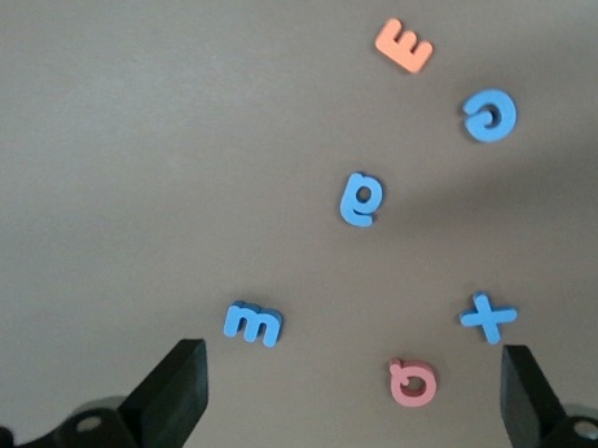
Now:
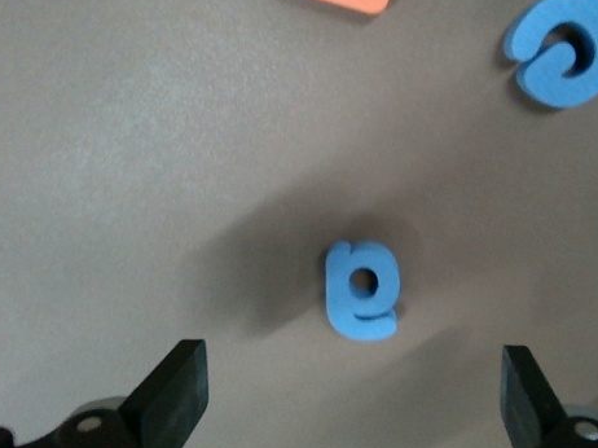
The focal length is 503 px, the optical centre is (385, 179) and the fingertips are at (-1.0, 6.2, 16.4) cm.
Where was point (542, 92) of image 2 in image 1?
[474, 131]
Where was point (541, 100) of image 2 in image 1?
[473, 135]
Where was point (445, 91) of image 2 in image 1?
[431, 117]
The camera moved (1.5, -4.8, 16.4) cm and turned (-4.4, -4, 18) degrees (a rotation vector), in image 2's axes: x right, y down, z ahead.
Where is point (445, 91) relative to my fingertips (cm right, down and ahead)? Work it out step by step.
Match in image 1: (431, 117)
Lens distortion: small, but the shift is too small to rely on once the turn is undone
Depth by eye ≈ 15.3 cm
Right of the camera = (x − centre x) × depth / focal length = (445 − 385) × 15.3 / 503 = 1.8 cm
Down from the camera = (y − centre y) × depth / focal length = (91 − 179) × 15.3 / 503 = -2.7 cm
From the fingertips = (right, down, depth) − fingertips = (1.8, -2.7, 15.3) − (-1.0, 6.2, 16.4) = (2.8, -8.9, -1.1) cm
Between the fingers? no
